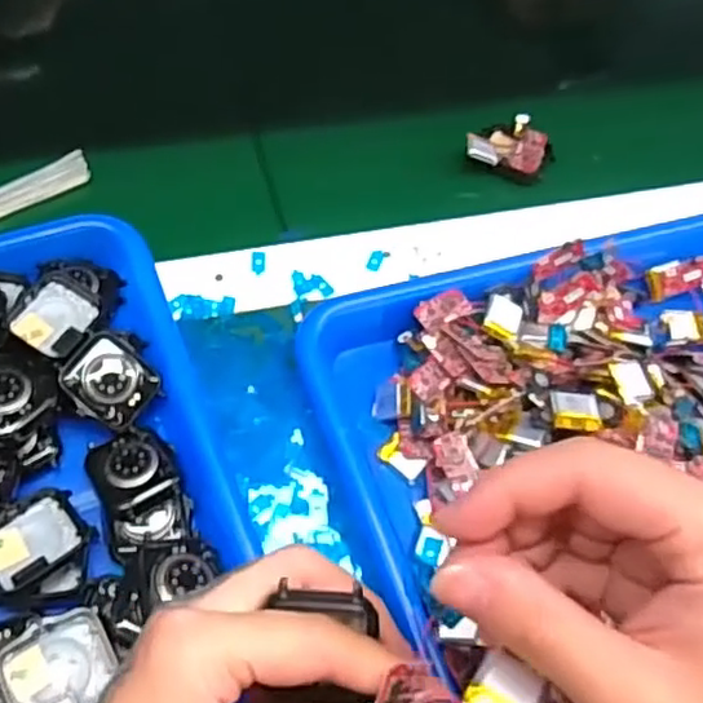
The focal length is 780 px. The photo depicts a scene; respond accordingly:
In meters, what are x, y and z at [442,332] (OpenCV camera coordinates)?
(0.042, -0.011, 0.397)

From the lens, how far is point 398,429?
0.388 meters

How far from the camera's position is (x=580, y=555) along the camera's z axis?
0.844ft

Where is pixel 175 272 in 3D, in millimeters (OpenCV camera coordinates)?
(-100, -45, 424)

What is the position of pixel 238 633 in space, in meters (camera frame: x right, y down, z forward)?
(-0.034, 0.081, 0.230)

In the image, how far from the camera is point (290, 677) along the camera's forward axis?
231 mm

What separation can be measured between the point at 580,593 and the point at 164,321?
0.220 m

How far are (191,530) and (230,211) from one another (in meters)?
0.278

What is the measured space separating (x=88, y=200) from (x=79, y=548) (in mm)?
296

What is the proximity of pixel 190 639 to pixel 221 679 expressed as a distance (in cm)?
1.4

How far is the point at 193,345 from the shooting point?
1.322 feet

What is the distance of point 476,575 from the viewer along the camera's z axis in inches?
8.77

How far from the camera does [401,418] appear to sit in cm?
38.5

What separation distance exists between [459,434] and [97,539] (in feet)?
0.562

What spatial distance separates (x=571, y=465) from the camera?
8.75 inches

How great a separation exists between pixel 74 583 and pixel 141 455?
0.061m

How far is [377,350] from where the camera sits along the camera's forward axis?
41.6 cm

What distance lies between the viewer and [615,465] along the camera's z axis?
219 mm
